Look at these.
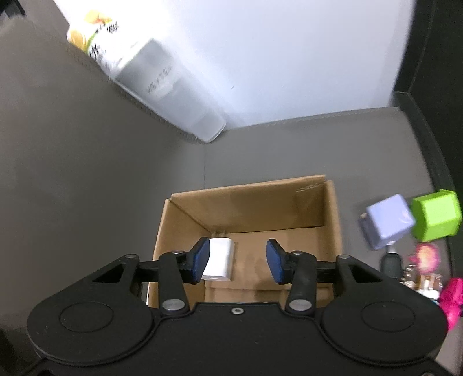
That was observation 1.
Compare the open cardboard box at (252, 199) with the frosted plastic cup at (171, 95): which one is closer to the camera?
The open cardboard box
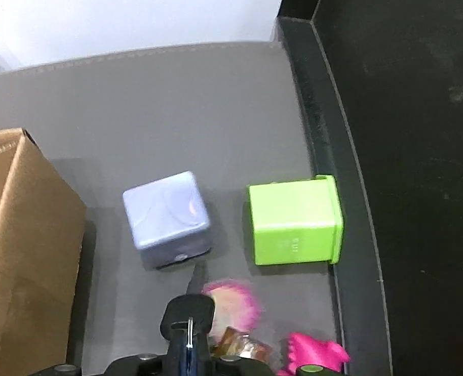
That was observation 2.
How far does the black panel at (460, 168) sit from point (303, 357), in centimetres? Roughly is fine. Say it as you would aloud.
Thirteen centimetres
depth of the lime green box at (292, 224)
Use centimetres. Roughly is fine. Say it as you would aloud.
Twenty centimetres
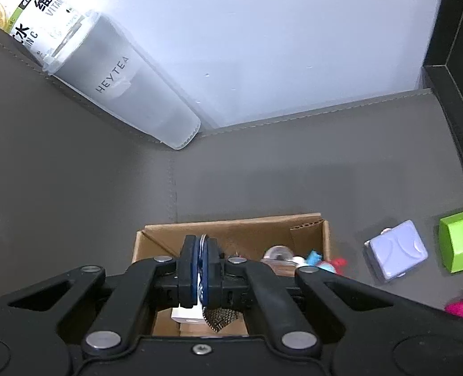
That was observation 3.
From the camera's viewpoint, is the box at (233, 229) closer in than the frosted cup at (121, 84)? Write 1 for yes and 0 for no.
1
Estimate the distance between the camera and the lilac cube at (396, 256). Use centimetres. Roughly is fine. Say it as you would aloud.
Twenty-four centimetres
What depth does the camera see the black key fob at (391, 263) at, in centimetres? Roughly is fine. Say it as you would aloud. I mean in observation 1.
Eighteen centimetres
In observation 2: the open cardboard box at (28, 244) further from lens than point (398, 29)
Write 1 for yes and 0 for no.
0
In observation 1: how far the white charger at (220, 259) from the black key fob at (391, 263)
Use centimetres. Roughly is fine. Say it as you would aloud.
Eighteen centimetres
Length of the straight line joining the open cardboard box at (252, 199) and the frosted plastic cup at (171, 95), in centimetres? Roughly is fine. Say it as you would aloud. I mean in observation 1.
Eighteen centimetres
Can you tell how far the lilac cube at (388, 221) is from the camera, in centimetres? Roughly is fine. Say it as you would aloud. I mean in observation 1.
Seventeen centimetres
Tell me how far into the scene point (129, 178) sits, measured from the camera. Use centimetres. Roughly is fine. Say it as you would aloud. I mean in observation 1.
Twenty-two centimetres
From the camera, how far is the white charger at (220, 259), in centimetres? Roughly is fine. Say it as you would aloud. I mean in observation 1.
Twenty-one centimetres
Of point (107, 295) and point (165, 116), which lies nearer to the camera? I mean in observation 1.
Point (107, 295)
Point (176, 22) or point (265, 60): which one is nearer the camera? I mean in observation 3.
Point (176, 22)
